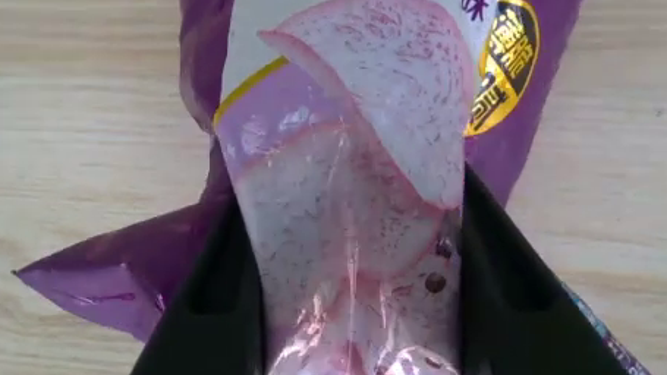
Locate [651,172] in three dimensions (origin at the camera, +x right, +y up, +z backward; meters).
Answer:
(0.127, 0.006, -0.195)

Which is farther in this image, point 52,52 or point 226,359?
point 52,52

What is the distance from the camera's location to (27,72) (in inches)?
8.81

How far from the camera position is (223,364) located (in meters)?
0.07

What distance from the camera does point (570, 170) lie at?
7.85 inches

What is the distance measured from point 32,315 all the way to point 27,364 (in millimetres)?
20

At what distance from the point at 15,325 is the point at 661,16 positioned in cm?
30.2

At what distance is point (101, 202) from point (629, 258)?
22.3cm

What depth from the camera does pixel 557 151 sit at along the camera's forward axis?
0.658 ft

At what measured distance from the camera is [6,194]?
21.3 cm

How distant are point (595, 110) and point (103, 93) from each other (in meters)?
0.22

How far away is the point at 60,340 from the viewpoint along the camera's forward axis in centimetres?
20.2

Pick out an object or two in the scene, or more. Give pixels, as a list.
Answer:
- bag (356, 144)

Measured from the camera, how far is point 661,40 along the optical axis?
0.651 ft

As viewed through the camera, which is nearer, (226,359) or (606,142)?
(226,359)

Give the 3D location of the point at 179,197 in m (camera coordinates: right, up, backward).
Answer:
(-0.068, -0.004, -0.211)

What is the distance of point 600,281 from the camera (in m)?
0.20
